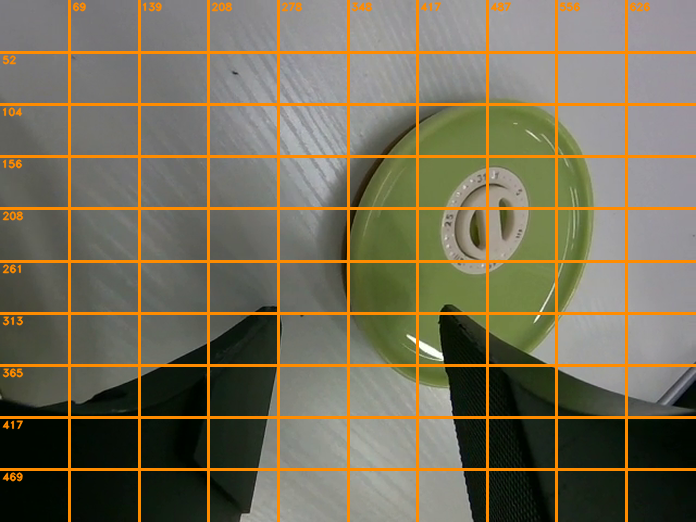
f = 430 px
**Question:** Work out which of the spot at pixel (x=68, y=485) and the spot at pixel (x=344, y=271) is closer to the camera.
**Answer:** spot at pixel (x=68, y=485)

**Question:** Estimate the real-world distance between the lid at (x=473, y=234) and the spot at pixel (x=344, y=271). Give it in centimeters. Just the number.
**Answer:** 5.5

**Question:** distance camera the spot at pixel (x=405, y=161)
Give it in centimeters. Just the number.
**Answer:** 14.4

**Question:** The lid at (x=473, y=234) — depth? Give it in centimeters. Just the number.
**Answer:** 17.0

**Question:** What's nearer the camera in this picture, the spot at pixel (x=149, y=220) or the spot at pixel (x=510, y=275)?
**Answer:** spot at pixel (x=149, y=220)

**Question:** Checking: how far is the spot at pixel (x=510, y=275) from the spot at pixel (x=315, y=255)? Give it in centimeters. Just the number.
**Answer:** 8.7

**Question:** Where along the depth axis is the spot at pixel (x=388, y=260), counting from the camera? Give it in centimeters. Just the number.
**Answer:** 15.4

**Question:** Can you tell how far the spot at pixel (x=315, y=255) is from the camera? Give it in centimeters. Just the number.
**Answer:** 15.1

